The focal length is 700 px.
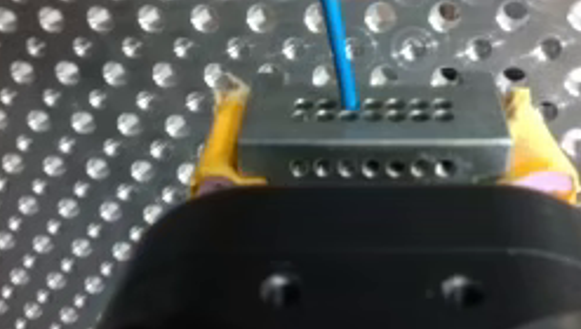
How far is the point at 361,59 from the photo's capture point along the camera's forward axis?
0.745 feet

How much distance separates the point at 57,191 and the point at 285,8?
136 millimetres

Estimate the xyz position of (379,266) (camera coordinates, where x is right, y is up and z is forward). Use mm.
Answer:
(9, -11, 73)

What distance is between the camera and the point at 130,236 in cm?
30.2

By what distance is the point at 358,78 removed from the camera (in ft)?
0.757

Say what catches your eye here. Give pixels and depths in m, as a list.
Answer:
- grey connector [372,137]: 0.110 m

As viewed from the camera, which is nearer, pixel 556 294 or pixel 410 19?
pixel 556 294

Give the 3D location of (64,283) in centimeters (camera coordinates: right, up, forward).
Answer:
(-10.3, -5.5, 33.4)

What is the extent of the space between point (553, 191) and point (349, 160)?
0.109ft

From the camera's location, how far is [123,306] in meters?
0.075

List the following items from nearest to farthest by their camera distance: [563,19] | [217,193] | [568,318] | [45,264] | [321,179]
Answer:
[568,318], [217,193], [321,179], [563,19], [45,264]

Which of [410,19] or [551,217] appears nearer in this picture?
[551,217]

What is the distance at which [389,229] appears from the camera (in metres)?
0.078

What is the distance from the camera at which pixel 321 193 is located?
0.085 metres

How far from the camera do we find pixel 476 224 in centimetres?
7.7

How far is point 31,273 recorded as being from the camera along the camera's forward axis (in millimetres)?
334

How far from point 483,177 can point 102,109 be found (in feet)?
0.631
